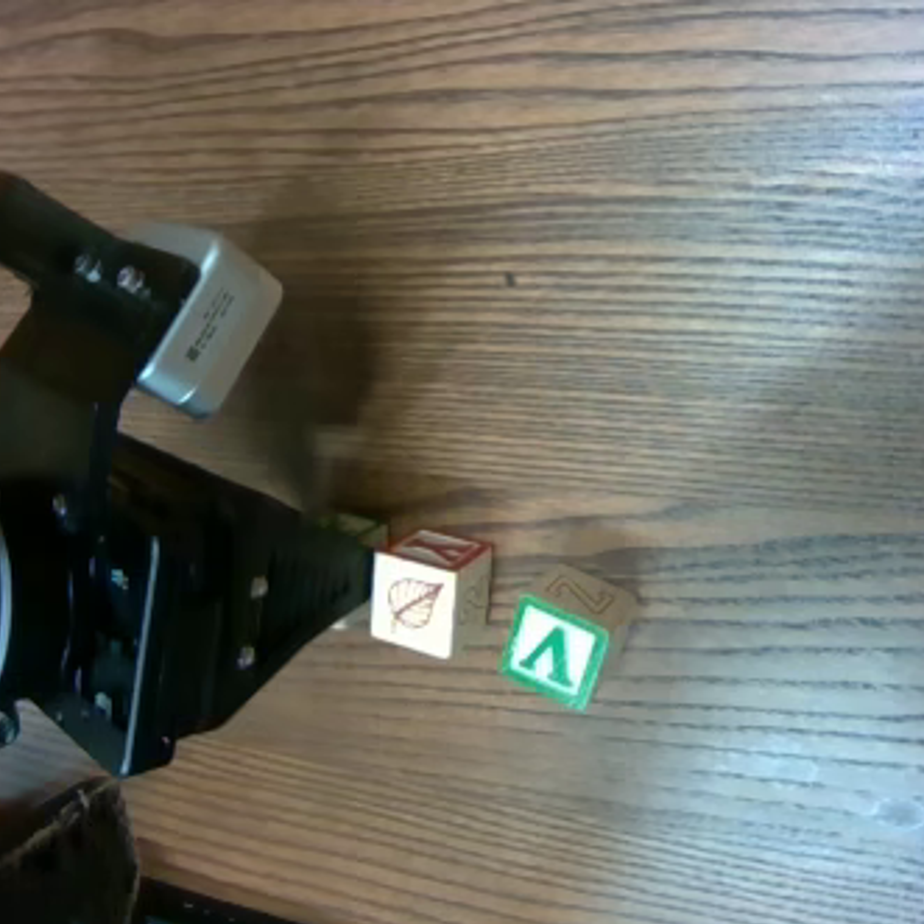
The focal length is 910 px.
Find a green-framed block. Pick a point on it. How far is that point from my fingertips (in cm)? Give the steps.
Where the fingertips would meet: at (525, 831), depth ~ 9.5 cm
Green-framed block: at (556, 646), depth ~ 27.2 cm
Ahead = object depth - fingertip depth = 27.2 - 9.5 = 17.7 cm
Right of the fingertips ~ 0.9 cm
Down from the fingertips ~ 0.9 cm
Distance = sqrt(ahead**2 + right**2 + down**2) = sqrt(17.7**2 + 0.9**2 + 0.9**2) = 17.7 cm
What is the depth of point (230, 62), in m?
0.301
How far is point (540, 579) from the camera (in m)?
0.283
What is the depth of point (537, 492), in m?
0.296
